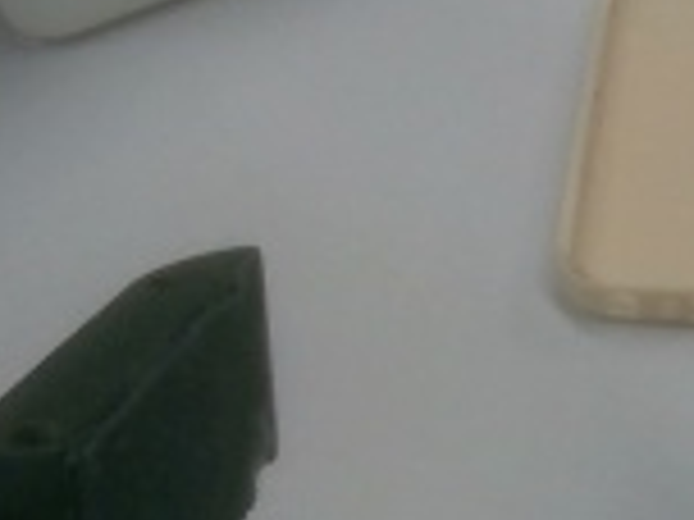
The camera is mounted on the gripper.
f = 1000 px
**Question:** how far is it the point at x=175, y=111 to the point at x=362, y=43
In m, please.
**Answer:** 0.062 metres.

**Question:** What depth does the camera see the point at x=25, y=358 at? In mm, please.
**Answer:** 267 millimetres.

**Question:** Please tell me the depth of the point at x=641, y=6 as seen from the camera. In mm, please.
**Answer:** 307 millimetres.

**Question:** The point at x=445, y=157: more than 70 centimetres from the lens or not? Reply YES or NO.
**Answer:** NO.

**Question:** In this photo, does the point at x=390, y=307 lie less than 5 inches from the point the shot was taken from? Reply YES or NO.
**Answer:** NO.

